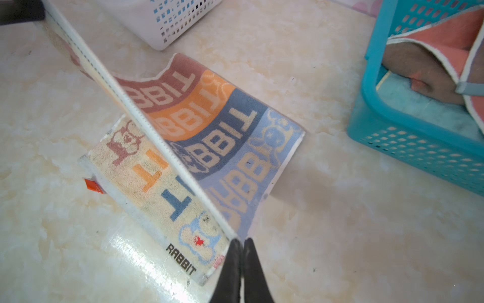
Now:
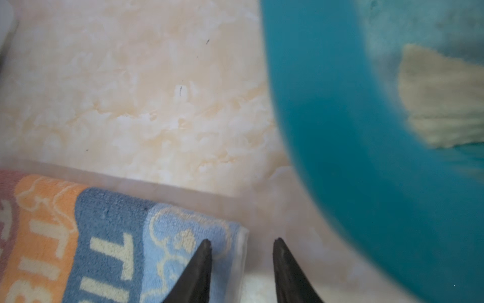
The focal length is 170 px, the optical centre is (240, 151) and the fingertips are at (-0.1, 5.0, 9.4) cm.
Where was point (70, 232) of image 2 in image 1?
[221, 101]
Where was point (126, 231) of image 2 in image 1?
[255, 110]
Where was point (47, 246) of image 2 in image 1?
[206, 102]
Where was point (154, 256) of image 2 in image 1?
[264, 124]
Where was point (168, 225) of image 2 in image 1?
[276, 114]
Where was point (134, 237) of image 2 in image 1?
[257, 114]
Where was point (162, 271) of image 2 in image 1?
[265, 131]
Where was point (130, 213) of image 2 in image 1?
[260, 104]
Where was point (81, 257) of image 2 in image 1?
[223, 113]
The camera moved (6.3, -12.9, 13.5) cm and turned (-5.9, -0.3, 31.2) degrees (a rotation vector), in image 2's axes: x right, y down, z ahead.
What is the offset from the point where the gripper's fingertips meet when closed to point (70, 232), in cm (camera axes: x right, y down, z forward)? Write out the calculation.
Same point in image 1: (221, 101)
Lens distortion: small, but non-square pixels can throw off triangulation
Depth ≈ 13.0 cm
Right of the camera ≈ -13.1 cm
Down from the camera ≈ 5.8 cm
Offset = (right, down, depth) - fingertips = (-13.1, 5.8, 13.0) - (-0.1, 5.0, 9.4) = (-13.0, 0.8, 3.6) cm
Between the fingers? no
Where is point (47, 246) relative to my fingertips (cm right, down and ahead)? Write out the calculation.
Same point in image 1: (206, 102)
Lens distortion: small, but non-square pixels can throw off triangulation
Depth ≈ 13.5 cm
Right of the camera ≈ -15.4 cm
Down from the camera ≈ 7.1 cm
Offset = (right, down, depth) - fingertips = (-15.4, 7.1, 13.5) - (-0.1, 5.0, 9.4) = (-15.3, 2.1, 4.1) cm
Between the fingers? no
